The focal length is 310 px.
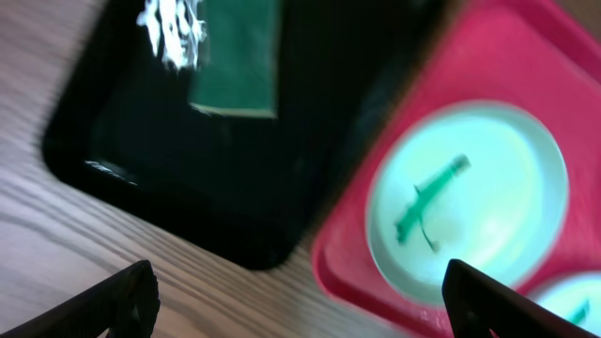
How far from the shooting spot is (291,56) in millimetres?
234

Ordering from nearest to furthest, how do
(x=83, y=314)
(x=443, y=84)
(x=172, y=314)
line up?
(x=83, y=314)
(x=443, y=84)
(x=172, y=314)

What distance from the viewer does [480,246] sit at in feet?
0.954

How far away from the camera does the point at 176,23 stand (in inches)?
8.60

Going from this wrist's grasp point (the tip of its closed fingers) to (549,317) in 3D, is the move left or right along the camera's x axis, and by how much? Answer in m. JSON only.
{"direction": "right", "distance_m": 0.051}

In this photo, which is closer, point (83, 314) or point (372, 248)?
point (83, 314)

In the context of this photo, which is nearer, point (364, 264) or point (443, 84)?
point (443, 84)

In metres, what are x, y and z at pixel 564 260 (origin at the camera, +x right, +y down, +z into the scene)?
(0.268, 0.092, 0.308)

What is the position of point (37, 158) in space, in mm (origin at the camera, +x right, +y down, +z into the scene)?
(-200, -9, 228)

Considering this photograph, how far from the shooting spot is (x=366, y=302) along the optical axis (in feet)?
0.949

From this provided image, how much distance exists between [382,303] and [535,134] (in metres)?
0.204

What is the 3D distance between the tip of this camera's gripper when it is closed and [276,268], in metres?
0.187

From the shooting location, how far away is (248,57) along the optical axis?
21.4 centimetres

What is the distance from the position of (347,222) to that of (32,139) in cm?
25.6

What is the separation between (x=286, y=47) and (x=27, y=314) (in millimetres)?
311

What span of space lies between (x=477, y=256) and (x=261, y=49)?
27.2 cm

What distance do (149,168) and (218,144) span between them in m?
0.057

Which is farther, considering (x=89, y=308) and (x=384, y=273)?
(x=384, y=273)

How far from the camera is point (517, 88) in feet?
0.857

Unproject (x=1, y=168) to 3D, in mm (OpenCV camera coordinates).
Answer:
(-226, -1, 227)

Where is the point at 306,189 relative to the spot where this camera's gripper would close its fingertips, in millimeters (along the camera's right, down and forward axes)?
(5, -18, 163)

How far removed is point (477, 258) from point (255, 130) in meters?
0.243

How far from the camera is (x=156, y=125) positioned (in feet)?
0.763

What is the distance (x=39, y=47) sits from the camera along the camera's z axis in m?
0.212

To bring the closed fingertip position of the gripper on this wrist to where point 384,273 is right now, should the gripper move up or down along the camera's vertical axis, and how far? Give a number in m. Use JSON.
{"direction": "down", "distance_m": 0.058}

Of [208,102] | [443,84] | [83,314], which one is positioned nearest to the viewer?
[83,314]

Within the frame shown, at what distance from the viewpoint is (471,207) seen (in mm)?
280
